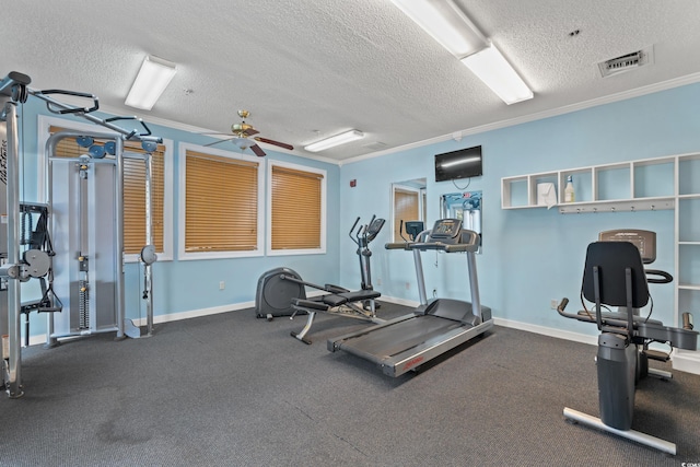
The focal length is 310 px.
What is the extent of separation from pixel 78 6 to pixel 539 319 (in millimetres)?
5300

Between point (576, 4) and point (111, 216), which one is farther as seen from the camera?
point (111, 216)

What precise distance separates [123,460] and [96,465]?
0.12m

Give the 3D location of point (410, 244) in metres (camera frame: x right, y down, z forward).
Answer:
(0.73, 0.13, 3.76)

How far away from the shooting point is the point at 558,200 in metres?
3.70

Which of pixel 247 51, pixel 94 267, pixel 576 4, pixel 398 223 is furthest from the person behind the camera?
pixel 398 223

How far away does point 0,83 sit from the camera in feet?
7.54

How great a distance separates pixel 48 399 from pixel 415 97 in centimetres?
420

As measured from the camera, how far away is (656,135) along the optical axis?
319 centimetres

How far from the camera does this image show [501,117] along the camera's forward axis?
4121mm

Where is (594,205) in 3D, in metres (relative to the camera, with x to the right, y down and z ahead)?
(2.72, -0.32, 3.48)

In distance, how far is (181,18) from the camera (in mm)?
2213

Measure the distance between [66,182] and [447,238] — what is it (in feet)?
14.1

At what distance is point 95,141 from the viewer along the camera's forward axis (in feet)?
12.3

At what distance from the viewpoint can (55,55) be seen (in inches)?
104

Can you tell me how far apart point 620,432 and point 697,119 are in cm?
307

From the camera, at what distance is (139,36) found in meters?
2.41

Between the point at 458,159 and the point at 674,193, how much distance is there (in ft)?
7.83

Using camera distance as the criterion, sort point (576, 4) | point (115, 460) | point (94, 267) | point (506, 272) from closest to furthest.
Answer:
point (115, 460) → point (576, 4) → point (94, 267) → point (506, 272)

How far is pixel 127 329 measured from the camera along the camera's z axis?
367cm

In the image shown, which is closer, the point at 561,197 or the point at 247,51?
the point at 247,51

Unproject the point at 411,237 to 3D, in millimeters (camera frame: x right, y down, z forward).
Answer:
(1021, 72, 5168)

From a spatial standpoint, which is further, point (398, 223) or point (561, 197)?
point (398, 223)
